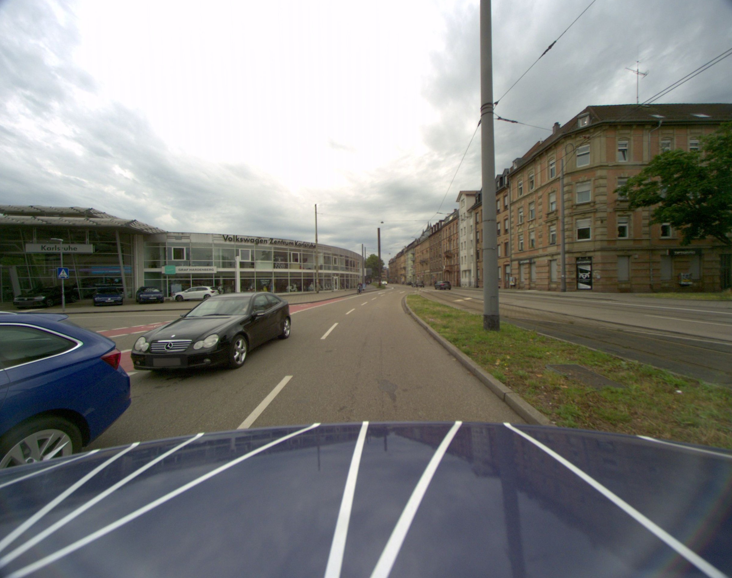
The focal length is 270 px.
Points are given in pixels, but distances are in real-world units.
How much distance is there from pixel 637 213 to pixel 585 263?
6.04 meters

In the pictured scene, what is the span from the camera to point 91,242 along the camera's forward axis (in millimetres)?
25570

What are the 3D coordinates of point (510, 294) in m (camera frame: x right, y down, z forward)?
(15.18, 0.52, 28.96)

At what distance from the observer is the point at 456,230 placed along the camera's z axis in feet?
194

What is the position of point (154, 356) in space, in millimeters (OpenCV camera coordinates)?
(-3497, 1117, 4570)

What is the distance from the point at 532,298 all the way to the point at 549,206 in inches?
513

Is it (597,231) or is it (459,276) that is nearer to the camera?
(597,231)

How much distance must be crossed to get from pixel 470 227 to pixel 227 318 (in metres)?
51.3

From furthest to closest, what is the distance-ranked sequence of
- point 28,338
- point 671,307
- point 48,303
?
point 48,303 > point 671,307 > point 28,338

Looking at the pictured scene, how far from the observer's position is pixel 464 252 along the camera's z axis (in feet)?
174

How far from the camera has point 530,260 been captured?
3281 centimetres

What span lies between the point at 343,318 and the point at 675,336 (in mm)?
10934

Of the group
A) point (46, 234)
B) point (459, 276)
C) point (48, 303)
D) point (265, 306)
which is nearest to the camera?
point (265, 306)

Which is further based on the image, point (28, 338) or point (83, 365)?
point (83, 365)

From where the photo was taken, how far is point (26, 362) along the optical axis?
2112 mm

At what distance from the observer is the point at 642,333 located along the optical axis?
8.06 meters

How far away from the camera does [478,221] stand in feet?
158

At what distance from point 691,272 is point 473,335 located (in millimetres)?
32812

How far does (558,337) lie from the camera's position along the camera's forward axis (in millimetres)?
7751

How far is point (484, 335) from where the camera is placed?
741 centimetres

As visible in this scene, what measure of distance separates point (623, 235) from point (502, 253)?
13678 mm

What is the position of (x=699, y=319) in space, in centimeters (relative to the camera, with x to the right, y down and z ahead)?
(1291, 116, 1066)

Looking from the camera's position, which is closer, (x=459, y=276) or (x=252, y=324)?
(x=252, y=324)
